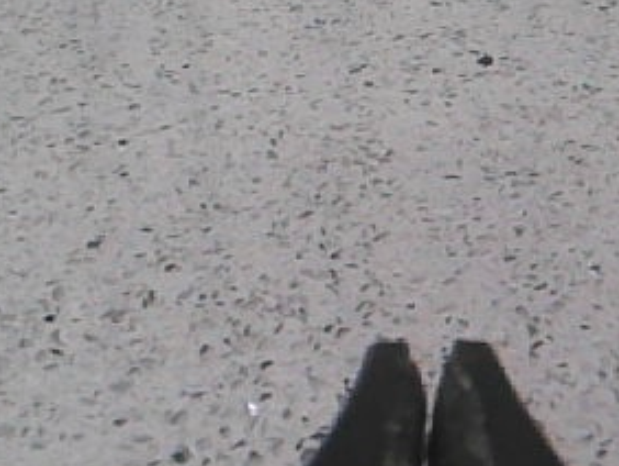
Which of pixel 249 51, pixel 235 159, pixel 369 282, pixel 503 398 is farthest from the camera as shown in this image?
pixel 249 51

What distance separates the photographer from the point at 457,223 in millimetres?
212

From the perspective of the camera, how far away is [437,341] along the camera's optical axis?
0.619 feet

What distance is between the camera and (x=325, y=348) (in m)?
0.19

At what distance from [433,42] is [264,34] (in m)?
0.04

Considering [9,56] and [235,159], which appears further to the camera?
[9,56]

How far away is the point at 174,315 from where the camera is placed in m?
0.20

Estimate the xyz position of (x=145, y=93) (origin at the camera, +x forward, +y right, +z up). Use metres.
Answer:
(0.254, -0.038, 0.032)

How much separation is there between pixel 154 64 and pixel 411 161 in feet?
0.24

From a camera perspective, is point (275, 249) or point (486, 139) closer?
point (275, 249)

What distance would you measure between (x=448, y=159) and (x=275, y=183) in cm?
3.7

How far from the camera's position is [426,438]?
0.10m

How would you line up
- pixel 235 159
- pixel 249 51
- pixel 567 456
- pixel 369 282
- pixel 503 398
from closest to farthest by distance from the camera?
pixel 503 398, pixel 567 456, pixel 369 282, pixel 235 159, pixel 249 51

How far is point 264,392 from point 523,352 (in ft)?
0.14

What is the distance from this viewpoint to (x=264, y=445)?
175mm

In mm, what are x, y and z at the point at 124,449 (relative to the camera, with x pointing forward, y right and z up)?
(177, -28, -33)

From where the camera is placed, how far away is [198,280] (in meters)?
0.20

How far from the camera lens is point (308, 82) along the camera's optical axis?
255mm

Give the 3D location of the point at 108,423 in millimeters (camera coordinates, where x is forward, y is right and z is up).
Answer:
(181, -31, -29)

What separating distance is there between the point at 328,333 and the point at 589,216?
0.06 m

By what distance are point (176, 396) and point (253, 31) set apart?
11.9 cm

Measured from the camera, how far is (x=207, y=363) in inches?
7.44

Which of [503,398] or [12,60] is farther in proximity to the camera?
[12,60]
